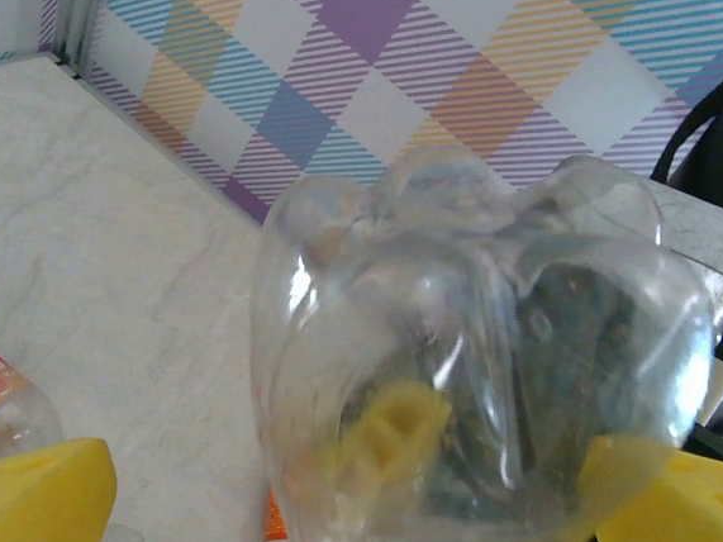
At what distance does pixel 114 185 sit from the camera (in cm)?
59.1

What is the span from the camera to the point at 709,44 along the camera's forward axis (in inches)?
18.89

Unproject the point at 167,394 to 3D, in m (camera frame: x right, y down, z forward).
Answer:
(-0.189, 0.120, 0.476)

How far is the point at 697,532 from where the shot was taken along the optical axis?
0.066 metres

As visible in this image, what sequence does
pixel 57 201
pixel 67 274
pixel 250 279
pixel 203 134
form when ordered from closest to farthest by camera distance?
1. pixel 67 274
2. pixel 57 201
3. pixel 250 279
4. pixel 203 134

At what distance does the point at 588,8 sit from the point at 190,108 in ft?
1.695

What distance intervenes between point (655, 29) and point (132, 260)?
583 mm

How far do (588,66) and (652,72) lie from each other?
0.198 ft

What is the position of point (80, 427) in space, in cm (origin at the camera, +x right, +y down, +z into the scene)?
(-24.2, 13.5, 41.5)

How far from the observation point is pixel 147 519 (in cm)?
40.3

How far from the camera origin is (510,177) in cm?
60.4

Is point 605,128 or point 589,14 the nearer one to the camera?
point 589,14

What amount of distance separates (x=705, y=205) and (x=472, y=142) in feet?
1.720

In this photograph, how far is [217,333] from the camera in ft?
1.800

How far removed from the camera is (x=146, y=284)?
535mm

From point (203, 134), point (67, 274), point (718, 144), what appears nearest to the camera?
point (718, 144)

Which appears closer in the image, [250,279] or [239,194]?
[250,279]

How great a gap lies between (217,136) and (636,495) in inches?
28.59

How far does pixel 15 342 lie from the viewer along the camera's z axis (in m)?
0.426

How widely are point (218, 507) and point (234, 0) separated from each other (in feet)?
1.881

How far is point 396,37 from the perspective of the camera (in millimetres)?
566

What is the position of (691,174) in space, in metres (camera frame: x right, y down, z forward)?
(0.113, -0.033, 0.174)

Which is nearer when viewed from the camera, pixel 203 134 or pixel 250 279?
pixel 250 279
